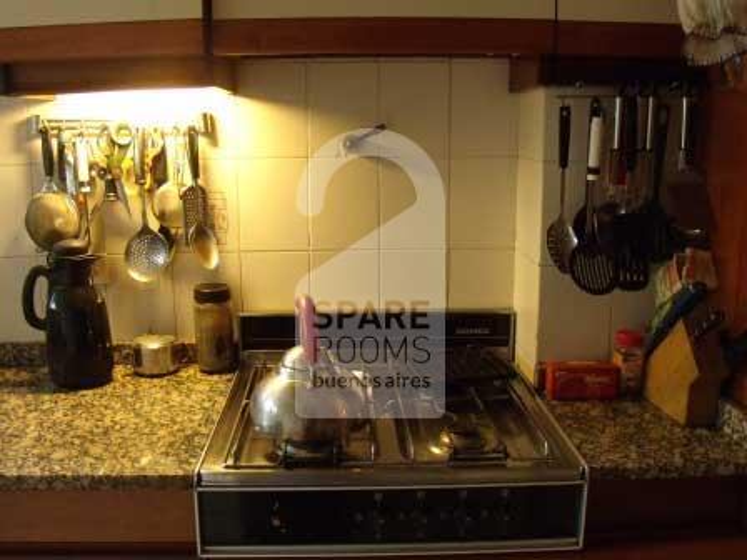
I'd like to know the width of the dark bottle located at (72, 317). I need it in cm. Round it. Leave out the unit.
14

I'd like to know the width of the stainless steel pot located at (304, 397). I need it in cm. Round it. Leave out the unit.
17

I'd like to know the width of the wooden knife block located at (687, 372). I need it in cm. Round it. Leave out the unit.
13

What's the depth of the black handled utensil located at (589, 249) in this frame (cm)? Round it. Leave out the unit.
191

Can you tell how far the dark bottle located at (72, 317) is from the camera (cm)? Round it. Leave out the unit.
196

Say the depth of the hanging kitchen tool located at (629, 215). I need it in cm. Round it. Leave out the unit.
192

